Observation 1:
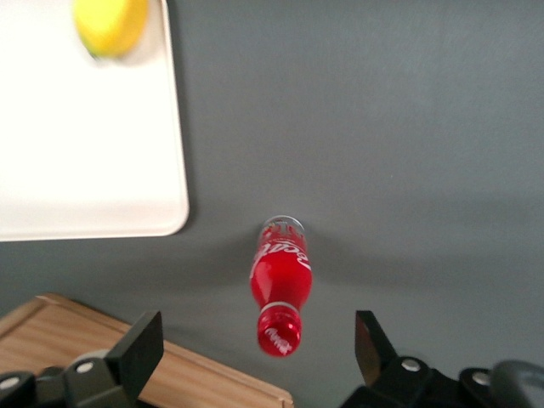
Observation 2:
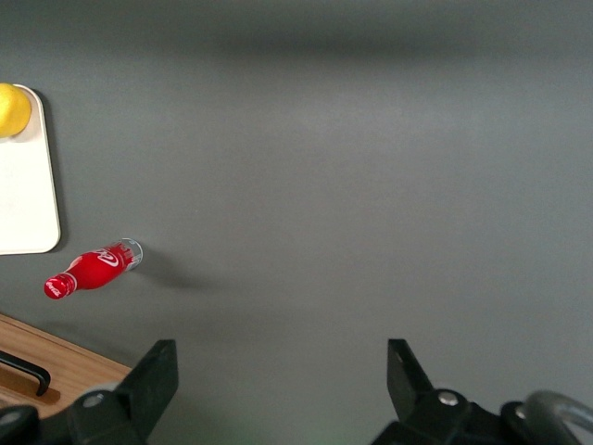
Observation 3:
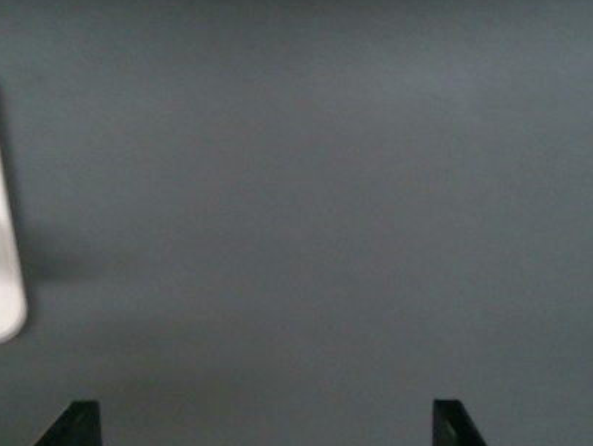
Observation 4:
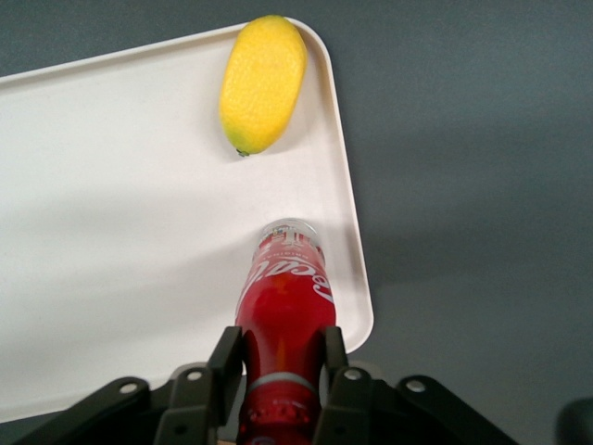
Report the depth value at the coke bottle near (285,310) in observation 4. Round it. About 15 centimetres
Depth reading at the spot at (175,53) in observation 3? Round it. About 53 centimetres
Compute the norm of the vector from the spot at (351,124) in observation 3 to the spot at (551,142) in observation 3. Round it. About 19 centimetres
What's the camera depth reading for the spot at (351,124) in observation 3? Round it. About 54 centimetres
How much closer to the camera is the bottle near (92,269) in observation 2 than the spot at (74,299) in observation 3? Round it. 8 centimetres
